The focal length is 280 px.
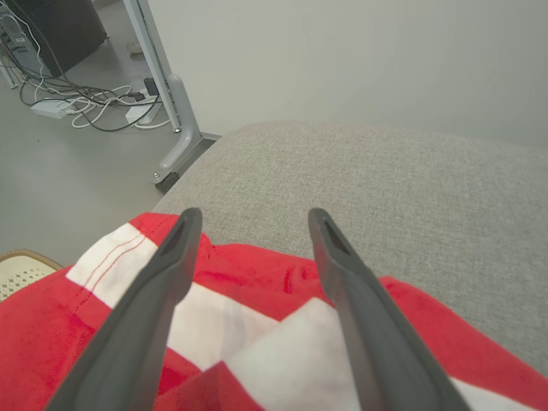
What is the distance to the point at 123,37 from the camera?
1634 mm

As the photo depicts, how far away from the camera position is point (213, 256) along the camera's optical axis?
0.531ft

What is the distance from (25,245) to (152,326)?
2.997ft

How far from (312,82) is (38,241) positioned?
80.3cm

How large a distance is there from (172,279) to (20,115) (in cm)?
164.6

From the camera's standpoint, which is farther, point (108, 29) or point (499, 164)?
point (108, 29)

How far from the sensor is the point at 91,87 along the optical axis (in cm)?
123.3

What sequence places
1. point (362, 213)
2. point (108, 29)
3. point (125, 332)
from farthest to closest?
point (108, 29) > point (362, 213) > point (125, 332)

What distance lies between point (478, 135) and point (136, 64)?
1438mm

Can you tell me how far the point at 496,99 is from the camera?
1.436 feet

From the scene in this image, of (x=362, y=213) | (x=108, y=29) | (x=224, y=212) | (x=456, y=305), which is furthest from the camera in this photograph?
(x=108, y=29)

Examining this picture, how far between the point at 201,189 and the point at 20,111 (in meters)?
1.552

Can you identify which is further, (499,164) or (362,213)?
(499,164)

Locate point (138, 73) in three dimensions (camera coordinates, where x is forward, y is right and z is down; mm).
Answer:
(1257, -629, -616)

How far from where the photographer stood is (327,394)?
0.315 ft

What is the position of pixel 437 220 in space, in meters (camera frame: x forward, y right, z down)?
(0.186, 0.107, 0.010)

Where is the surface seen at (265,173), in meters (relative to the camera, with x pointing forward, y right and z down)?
(0.246, -0.007, -0.028)

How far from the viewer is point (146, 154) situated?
2.919ft

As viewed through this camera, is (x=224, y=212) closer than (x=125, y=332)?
No

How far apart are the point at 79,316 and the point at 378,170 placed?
0.221 metres

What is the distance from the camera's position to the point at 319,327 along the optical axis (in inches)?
3.88

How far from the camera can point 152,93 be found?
1068 millimetres

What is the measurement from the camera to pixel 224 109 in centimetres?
69.1
